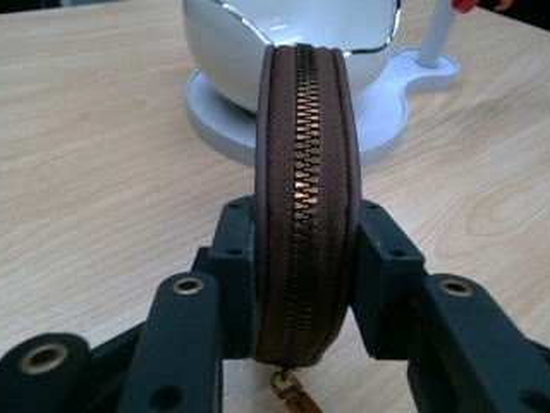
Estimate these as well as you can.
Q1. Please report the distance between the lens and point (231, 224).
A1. 9.0 cm

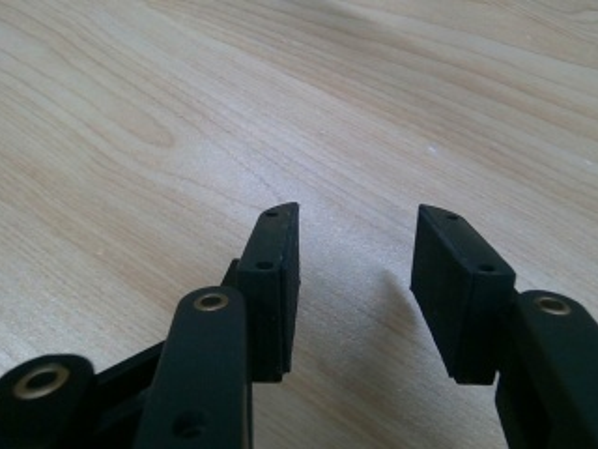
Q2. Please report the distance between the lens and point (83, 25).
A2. 16.1 cm

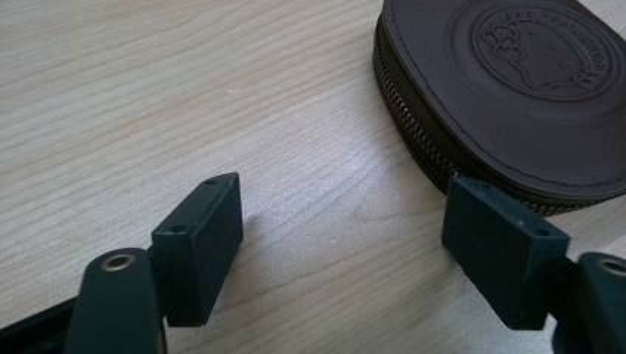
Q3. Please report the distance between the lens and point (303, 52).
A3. 15.0 cm

